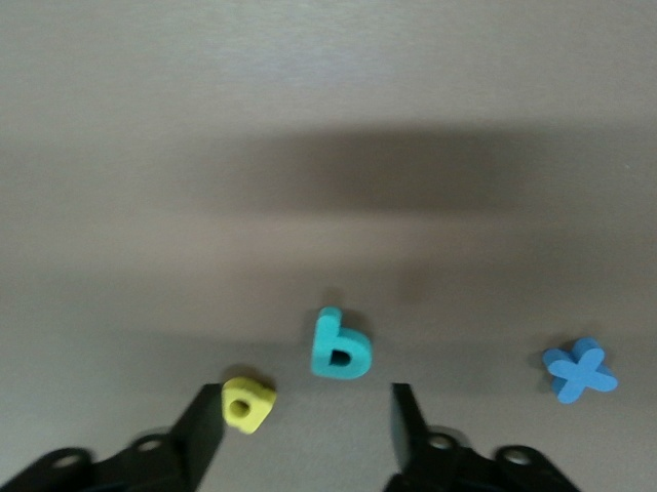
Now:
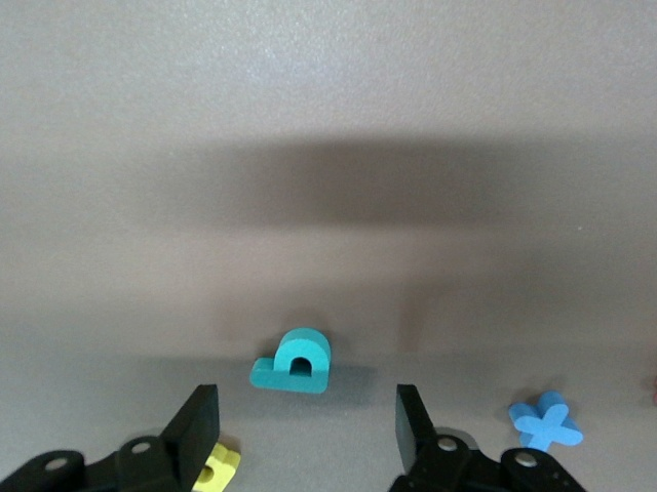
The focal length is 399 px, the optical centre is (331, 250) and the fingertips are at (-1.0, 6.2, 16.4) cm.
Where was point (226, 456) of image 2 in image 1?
[262, 394]
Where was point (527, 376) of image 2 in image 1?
[562, 322]
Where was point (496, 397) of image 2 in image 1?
[530, 342]
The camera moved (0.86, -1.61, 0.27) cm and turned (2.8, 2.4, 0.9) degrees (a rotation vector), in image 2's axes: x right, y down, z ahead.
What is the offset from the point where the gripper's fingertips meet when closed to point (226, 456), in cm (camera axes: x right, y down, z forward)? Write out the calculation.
In image 1: (262, 394)
Lens distortion: small
Corrected for the turn = (262, 394) rotated by (-2.8, -2.4, -0.9) degrees = (246, 419)
Parallax in y = 419 - 456 = -37 px
Pixels from centre = 419 - 250 = 169 px
Depth = (focal length * move down - pixels from centre * move ahead) / parallax = (399 * (-1.61) - 169 * 0.27) / (-37) = (-642.39 - 45.63) / (-37) = -688.02 / (-37) = 18.6 cm
Right of the camera = (x - centre x) * depth / focal length = (226 - 331) * 18.6 / 399 = -4.9 cm
Down from the camera = (y - centre y) * depth / focal length = (456 - 250) * 18.6 / 399 = 9.6 cm
From the fingertips = (right, down, depth) - fingertips = (-4.9, 9.6, 18.6) - (-1.0, 6.2, 16.4) = (-3.9, 3.4, 2.2) cm
Is that point where the fingertips would close? no
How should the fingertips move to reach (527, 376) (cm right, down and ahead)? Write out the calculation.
In image 1: (562, 322)
Lens distortion: small
Corrected for the turn = (562, 322) rotated by (-2.8, -2.4, -0.9) degrees = (544, 337)
Parallax in y = 337 - 376 = -39 px
Pixels from centre = 337 - 250 = 87 px
Depth = (focal length * move down - pixels from centre * move ahead) / parallax = (399 * (-1.61) - 87 * 0.27) / (-39) = (-642.39 - 23.49) / (-39) = -665.88 / (-39) = 17.1 cm
Right of the camera = (x - centre x) * depth / focal length = (527 - 331) * 17.1 / 399 = 8.4 cm
Down from the camera = (y - centre y) * depth / focal length = (376 - 250) * 17.1 / 399 = 5.4 cm
From the fingertips = (right, down, depth) - fingertips = (8.4, 5.4, 17.1) - (-1.0, 6.2, 16.4) = (9.4, -0.8, 0.7) cm
Is that point where the fingertips would close? no
